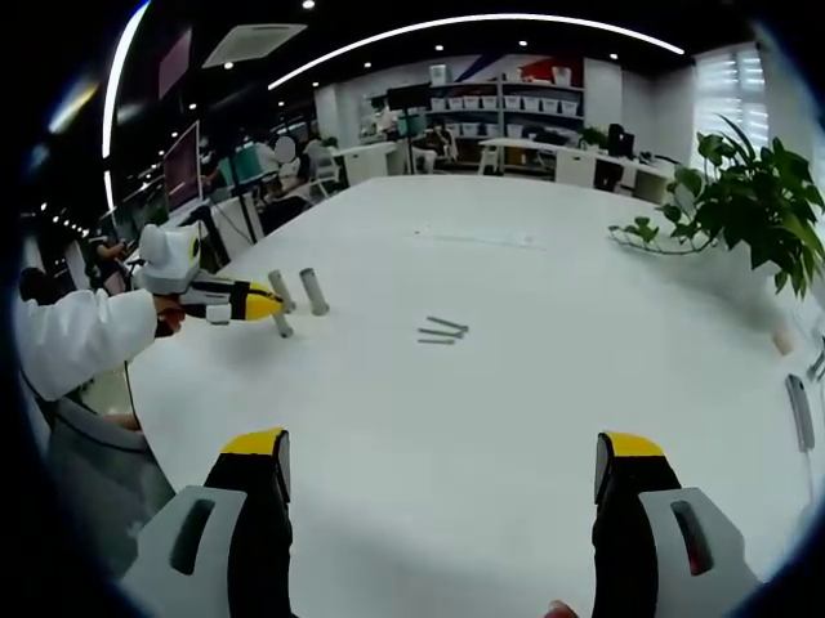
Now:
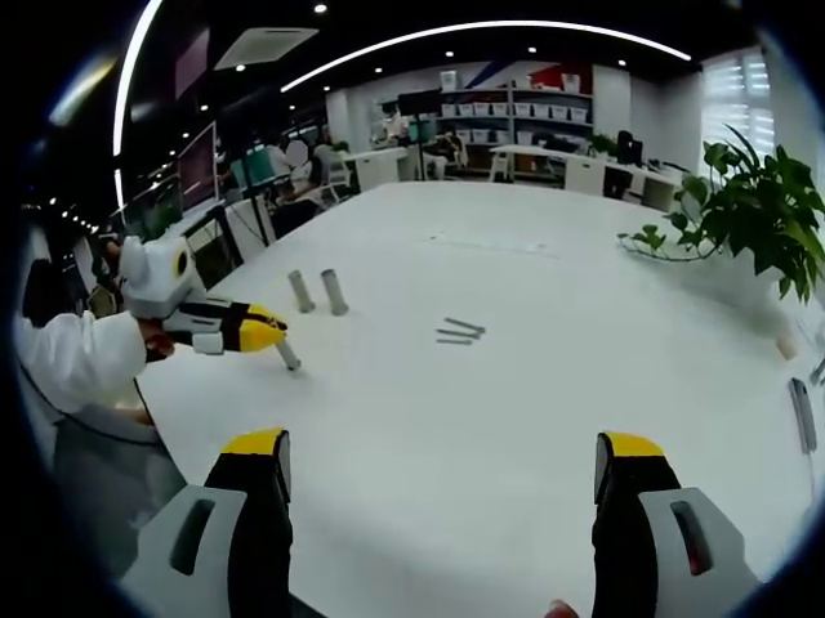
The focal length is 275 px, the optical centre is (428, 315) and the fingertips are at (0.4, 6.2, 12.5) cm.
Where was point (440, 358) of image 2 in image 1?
[426, 357]
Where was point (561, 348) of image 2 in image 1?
[551, 345]
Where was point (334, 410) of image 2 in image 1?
[319, 410]
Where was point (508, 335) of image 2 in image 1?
[496, 331]
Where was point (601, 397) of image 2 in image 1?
[594, 395]
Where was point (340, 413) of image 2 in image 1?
[325, 414]
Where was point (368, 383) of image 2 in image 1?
[350, 383]
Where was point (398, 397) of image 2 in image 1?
[381, 398]
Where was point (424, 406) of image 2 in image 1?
[407, 408]
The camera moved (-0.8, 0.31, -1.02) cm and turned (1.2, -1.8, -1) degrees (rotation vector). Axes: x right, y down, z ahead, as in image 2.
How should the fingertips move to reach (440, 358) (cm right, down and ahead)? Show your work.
In image 1: (426, 357)
Lens distortion: small
Without the rotation = (426, 357) rotated by (-1.2, 1.8, 1) degrees = (434, 363)
Disparity in x = 434 − 440 = -6 px, too small to triangulate
Estimated depth ≈ 29.6 cm
Right of the camera = (x − centre x) × depth ÷ focal length = (440 − 428) × 29.6 ÷ 275 = 1.3 cm
Down from the camera = (y − centre y) × depth ÷ focal length = (358 − 315) × 29.6 ÷ 275 = 4.6 cm
From the fingertips = (right, down, depth) − fingertips = (1.3, 4.6, 29.6) − (0.4, 6.2, 12.5) = (0.9, -1.6, 17.1) cm
Would the fingertips close on that exact spot? no
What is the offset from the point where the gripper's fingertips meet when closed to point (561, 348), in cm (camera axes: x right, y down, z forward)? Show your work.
In image 1: (551, 345)
Lens distortion: small
Without the rotation = (551, 345) rotated by (-1.2, 1.8, 1) degrees = (561, 354)
Disparity in y = 354 − 348 = 6 px, too small to triangulate
Estimated depth ≈ 28.6 cm
Right of the camera ≈ 15.1 cm
Down from the camera ≈ 3.7 cm
From the fingertips = (right, down, depth) − fingertips = (15.1, 3.7, 28.6) − (0.4, 6.2, 12.5) = (14.7, -2.5, 16.1) cm
Would the fingertips close on that exact spot? no
